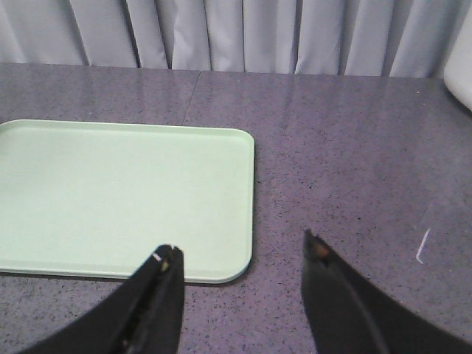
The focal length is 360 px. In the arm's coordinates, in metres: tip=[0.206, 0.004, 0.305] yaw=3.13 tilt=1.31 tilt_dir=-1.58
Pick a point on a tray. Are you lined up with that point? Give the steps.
Tray: pixel (96, 193)
Going straight down, the gripper lands: below the image
Gap right in the image: about -0.171 m
Gap up in the image: about 0.257 m
Image right, in the arm's axes = (cos(yaw), sin(yaw)) = (cos(3.13), sin(3.13)) = (-1.000, 0.012)
Image up, in the arm's axes = (-sin(yaw), cos(yaw)) = (-0.012, -1.000)
Move = gap right * image right + gap up * image up = -0.171 * (-1.000, 0.012) + 0.257 * (-0.012, -1.000) = (0.168, -0.259) m
New position = tip + move = (0.206, 0.004) + (0.168, -0.259) = (0.374, -0.255) m
Length of the move = sqrt(0.168^2 + (-0.259)^2) = 0.309 m
Lined up (within 0.02 m)? 0.309 >= 0.02, so no
